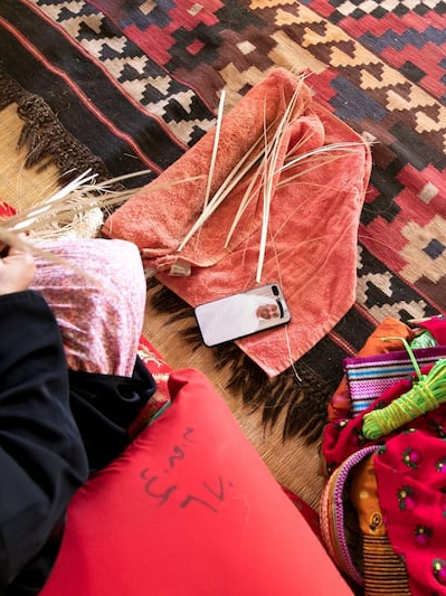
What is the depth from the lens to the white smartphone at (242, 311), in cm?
142.9
